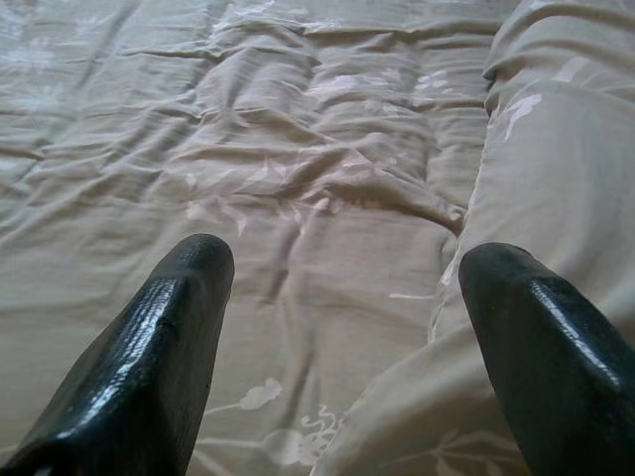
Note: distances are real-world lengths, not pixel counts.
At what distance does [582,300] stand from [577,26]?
1.578 ft

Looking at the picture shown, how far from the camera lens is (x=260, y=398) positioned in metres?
0.292

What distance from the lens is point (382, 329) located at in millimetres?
323

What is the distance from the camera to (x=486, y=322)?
0.301 ft

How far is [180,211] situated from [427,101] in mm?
342

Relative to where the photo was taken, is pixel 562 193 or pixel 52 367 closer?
pixel 562 193

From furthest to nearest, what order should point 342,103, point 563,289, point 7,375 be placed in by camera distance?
point 342,103 > point 7,375 > point 563,289

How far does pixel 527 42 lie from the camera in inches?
17.48

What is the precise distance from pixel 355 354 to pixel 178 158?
0.287 meters

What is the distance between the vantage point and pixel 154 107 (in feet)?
1.616

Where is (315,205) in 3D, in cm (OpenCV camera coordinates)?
(-0.2, -3.1, 40.1)

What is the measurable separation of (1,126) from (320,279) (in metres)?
0.425

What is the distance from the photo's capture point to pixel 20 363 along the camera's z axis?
0.304m

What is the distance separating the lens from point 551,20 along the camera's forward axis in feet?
1.456

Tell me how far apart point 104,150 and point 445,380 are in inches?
16.69

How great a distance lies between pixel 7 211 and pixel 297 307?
306 millimetres

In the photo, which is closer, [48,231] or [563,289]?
[563,289]

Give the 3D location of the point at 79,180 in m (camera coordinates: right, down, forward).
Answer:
(-0.249, -0.058, 0.416)

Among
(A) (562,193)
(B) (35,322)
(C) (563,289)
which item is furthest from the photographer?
(B) (35,322)

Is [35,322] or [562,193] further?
[35,322]

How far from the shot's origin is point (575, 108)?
0.331 m

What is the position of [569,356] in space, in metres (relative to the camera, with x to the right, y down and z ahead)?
(0.040, 0.019, 0.063)

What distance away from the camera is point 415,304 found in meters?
0.335
